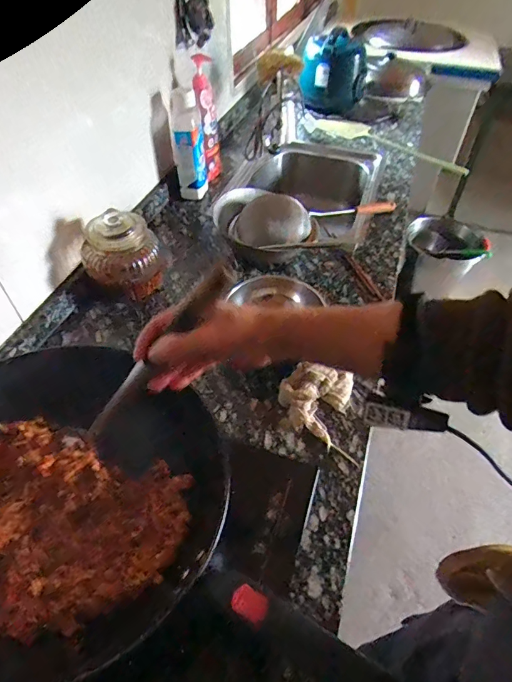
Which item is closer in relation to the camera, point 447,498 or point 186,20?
point 186,20

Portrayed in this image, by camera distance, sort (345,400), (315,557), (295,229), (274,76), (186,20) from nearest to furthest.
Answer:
(315,557)
(345,400)
(295,229)
(186,20)
(274,76)

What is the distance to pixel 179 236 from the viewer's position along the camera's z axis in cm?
100.2

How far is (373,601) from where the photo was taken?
3.962ft

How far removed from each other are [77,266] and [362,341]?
2.103 ft

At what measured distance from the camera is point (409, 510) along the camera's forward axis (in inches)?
50.45

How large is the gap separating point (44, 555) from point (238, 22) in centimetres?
195.3

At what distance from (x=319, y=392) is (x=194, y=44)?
91.6 cm

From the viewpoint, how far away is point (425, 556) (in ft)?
4.112

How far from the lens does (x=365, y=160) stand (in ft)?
4.477

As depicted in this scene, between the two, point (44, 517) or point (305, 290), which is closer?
point (44, 517)

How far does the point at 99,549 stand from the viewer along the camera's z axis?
44.7cm

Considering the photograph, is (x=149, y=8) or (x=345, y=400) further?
(x=149, y=8)

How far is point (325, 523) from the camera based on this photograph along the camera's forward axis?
1.867 ft

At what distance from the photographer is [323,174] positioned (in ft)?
4.647

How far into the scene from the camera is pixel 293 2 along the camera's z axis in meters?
2.130

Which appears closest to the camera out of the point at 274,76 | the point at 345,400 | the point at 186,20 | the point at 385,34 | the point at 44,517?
the point at 44,517

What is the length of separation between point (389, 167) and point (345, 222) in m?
0.345

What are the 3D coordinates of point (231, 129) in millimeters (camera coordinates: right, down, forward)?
(-84, -718, 1442)

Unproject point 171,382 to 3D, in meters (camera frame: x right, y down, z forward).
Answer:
(-0.083, 0.041, 0.417)

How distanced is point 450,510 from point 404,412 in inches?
42.53

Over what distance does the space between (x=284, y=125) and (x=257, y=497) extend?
96.5 cm

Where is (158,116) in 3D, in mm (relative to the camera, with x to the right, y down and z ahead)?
(-232, -534, 1013)
